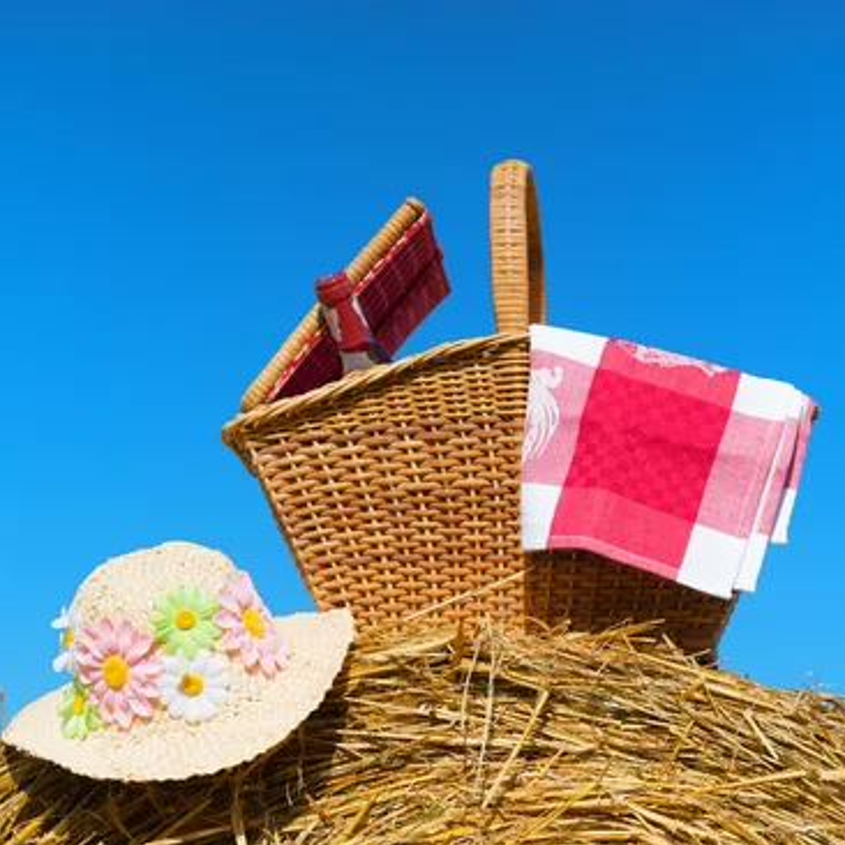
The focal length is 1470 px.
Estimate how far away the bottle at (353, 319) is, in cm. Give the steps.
Endpoints: (329, 274), (368, 369)
True size ≈ 18.3 cm
Size in pixels = √((368 - 329)² + (369 - 274)²) = 103 px
Depth = focal length × true size / size in pixels = 1470 × 18.3 / 103 = 261.2 cm
